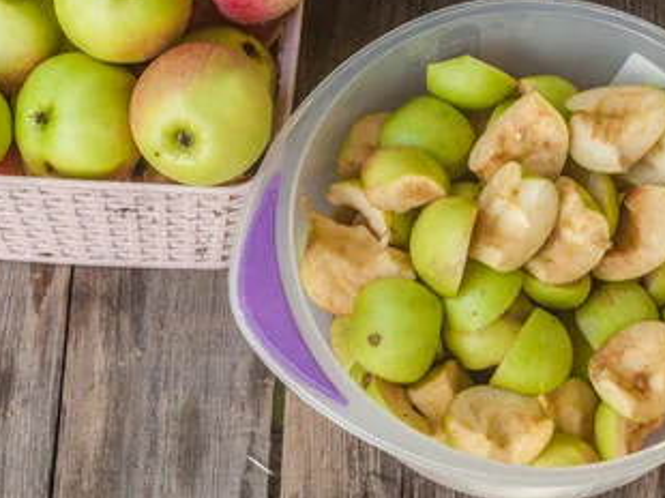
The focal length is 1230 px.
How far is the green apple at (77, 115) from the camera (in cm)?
91.9
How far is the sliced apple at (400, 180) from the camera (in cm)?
99.6
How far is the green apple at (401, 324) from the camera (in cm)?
95.5
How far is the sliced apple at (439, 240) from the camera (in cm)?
96.0
